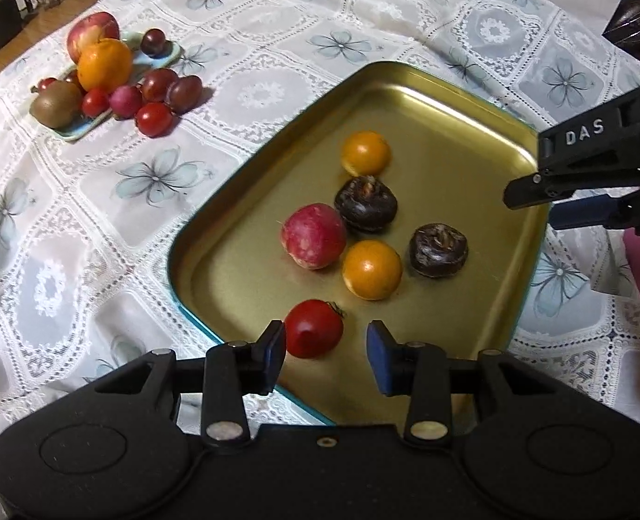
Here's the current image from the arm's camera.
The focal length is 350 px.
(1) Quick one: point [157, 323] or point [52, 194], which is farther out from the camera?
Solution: point [52, 194]
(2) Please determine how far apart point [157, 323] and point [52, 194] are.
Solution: 171mm
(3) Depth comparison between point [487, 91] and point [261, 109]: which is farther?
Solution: point [487, 91]
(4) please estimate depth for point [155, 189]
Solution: 247mm
